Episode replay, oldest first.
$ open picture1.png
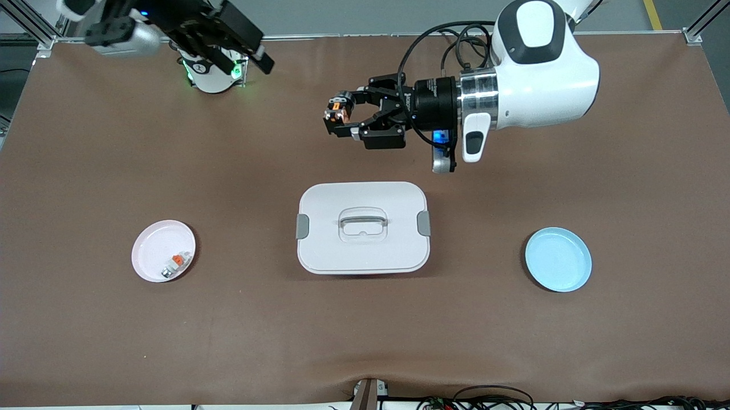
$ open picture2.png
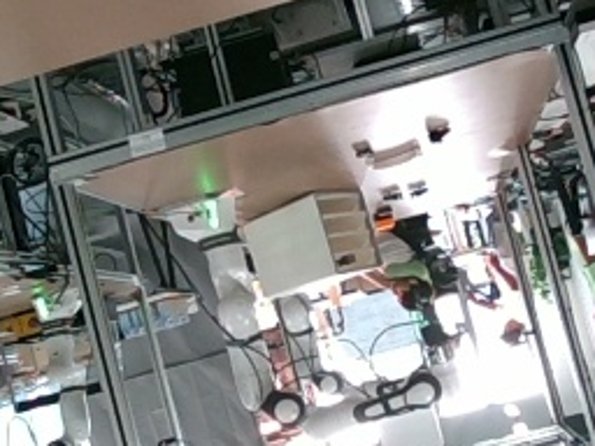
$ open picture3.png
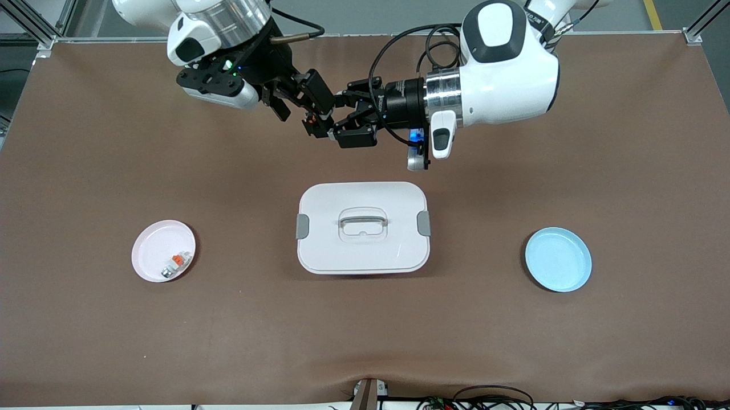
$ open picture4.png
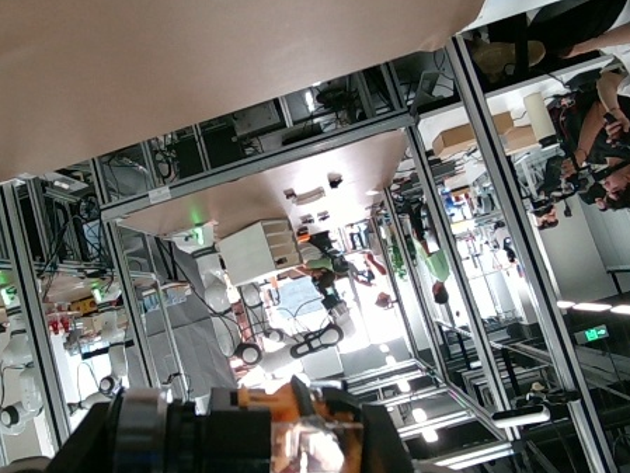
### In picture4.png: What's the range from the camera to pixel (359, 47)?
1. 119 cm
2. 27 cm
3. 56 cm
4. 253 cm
1.

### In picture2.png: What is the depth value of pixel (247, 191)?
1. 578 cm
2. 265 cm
2.

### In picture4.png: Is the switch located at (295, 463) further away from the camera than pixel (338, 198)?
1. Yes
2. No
2.

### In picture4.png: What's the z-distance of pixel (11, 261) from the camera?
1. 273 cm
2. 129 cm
2.

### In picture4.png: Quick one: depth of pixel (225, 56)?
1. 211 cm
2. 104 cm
2.

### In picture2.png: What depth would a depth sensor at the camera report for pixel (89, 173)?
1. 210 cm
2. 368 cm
1.

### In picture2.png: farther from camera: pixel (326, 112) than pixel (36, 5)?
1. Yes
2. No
1.

